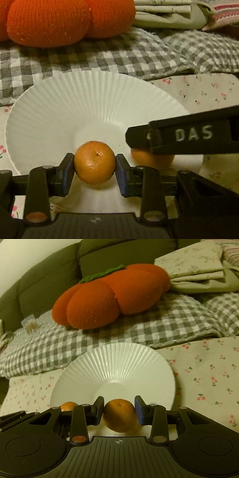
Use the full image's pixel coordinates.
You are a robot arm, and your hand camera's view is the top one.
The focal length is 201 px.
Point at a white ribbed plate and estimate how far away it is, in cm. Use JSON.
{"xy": [71, 105], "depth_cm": 25.3}
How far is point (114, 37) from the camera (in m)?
0.375
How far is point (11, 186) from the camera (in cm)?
8.7
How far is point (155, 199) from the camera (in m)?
0.072
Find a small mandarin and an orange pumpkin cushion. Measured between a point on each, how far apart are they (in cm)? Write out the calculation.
Small mandarin: pixel (94, 162), depth ~ 13.7 cm
Orange pumpkin cushion: pixel (49, 11), depth ~ 25.1 cm
Gap across the image ~ 18.6 cm
Depth gap = 25.1 - 13.7 = 11.4 cm
Straight-line distance = sqrt(gap across the image**2 + depth gap**2) = sqrt(18.6**2 + 11.4**2) = 21.8 cm
